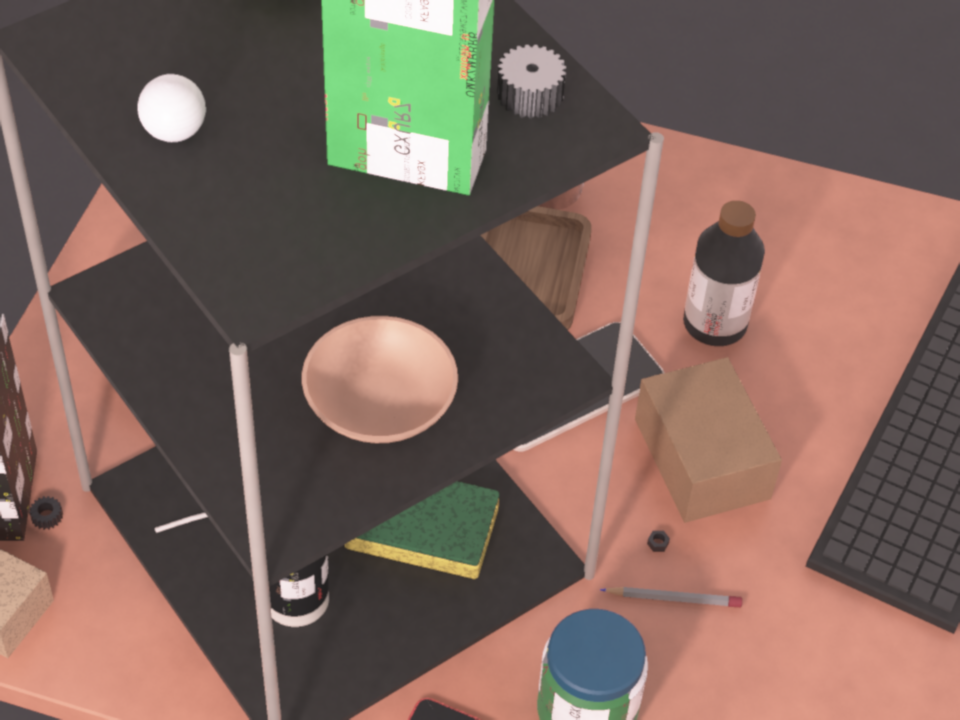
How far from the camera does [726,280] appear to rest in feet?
5.491

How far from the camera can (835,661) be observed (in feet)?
5.092

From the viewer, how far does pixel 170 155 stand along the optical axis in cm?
116.8

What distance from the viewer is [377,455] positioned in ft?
4.410

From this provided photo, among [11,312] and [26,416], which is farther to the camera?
[11,312]

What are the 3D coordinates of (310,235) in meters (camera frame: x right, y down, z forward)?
(-0.099, -0.072, 1.133)

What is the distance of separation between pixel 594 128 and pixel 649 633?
0.519m

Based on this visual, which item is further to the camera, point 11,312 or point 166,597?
point 11,312

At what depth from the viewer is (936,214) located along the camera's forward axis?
185.4cm

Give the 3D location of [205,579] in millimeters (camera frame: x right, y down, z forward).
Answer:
(-221, 177, 1568)

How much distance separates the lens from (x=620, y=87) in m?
3.246

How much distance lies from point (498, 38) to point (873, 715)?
0.633 m

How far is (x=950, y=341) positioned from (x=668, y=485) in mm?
304

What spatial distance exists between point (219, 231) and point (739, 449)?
2.015 ft

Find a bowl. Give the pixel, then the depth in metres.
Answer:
(379,379), 1.380 metres

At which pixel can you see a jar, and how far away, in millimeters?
[592, 668], 1433 millimeters

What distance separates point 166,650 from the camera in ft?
5.039

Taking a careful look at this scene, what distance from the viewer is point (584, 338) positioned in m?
1.735

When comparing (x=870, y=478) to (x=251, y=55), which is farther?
(x=870, y=478)
